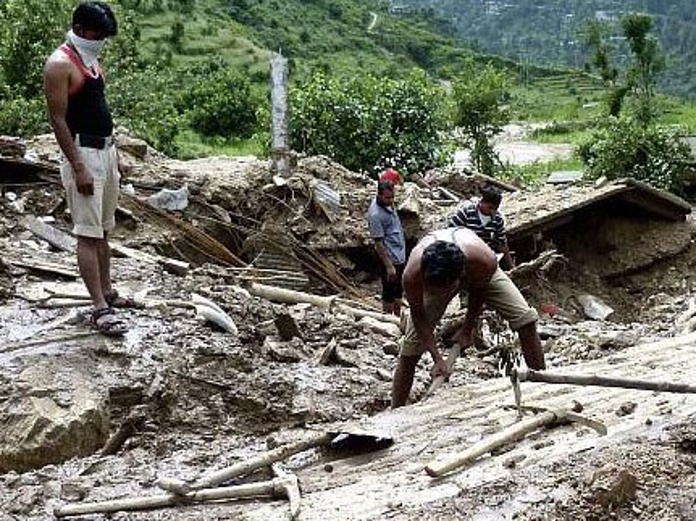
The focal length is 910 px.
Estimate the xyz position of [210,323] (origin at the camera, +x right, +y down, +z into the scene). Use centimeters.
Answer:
(-89, 41, 593)

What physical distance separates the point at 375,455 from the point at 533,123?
1616 inches

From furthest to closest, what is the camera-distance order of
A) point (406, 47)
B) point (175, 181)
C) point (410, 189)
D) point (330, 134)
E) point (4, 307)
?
point (406, 47)
point (330, 134)
point (410, 189)
point (175, 181)
point (4, 307)

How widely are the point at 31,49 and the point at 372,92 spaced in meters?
8.78

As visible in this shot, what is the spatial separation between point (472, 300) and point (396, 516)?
7.12ft

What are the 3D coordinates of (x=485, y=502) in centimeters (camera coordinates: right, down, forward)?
(55, 96, 361)

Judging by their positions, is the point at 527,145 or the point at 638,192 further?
the point at 527,145

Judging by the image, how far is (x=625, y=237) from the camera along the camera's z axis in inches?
454

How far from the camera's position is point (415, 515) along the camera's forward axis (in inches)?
138

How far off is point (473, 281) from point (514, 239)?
5691mm

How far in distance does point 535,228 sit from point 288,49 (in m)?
46.0

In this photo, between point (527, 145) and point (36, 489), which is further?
point (527, 145)

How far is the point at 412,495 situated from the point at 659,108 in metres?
34.9

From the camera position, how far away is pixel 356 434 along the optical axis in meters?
4.16

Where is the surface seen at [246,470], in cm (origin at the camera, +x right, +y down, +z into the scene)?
(-43, 88, 382)

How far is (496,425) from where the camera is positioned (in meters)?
4.42

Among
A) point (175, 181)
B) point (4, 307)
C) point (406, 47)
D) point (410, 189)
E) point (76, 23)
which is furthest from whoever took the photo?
point (406, 47)

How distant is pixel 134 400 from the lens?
4.94m

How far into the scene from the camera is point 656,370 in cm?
546

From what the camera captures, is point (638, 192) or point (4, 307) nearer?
point (4, 307)

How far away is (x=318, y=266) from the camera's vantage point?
9380mm

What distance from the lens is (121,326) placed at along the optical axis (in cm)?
531

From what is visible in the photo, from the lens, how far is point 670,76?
2705 inches
